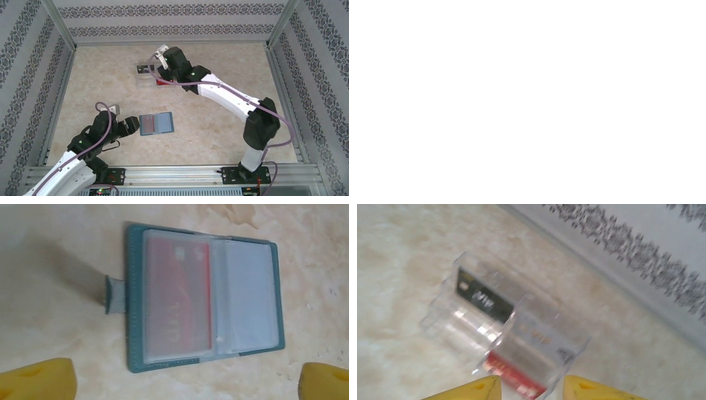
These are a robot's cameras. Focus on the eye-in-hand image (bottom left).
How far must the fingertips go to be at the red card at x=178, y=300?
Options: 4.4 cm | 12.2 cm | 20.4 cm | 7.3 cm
12.2 cm
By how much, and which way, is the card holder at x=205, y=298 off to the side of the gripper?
Right: 1.4 cm.
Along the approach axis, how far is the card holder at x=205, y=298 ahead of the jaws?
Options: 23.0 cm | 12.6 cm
12.6 cm
